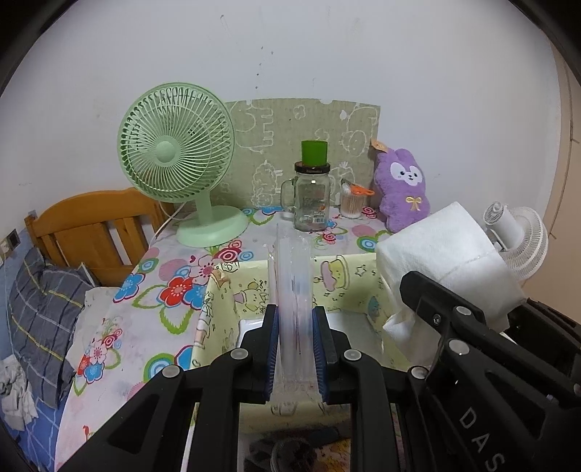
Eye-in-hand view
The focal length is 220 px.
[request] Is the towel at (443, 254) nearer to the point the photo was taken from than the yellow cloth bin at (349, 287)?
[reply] Yep
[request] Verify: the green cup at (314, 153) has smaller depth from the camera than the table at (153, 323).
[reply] Nope
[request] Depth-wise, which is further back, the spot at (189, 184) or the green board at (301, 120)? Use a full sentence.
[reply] For the spot at (189, 184) versus the green board at (301, 120), the deeper object is the green board at (301, 120).
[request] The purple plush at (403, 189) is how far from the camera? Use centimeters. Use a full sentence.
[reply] Along the camera's viewing axis, the purple plush at (403, 189) is 44.2 cm out.
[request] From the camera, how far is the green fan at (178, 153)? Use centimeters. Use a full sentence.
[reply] The scene depth at the green fan at (178, 153) is 28.1 cm.
